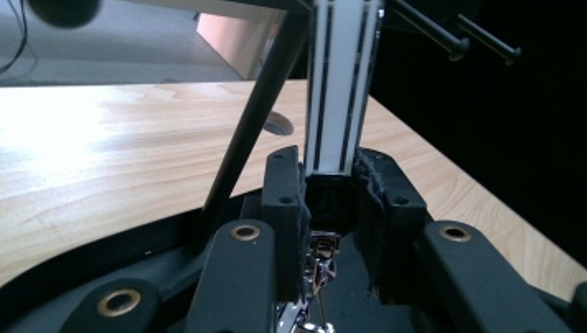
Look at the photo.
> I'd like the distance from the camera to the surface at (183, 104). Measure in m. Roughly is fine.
0.37 meters
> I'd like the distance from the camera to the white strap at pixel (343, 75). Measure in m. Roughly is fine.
0.09 meters
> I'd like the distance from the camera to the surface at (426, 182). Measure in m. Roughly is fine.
0.46 meters
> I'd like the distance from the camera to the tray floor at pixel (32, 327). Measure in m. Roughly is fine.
0.17 meters
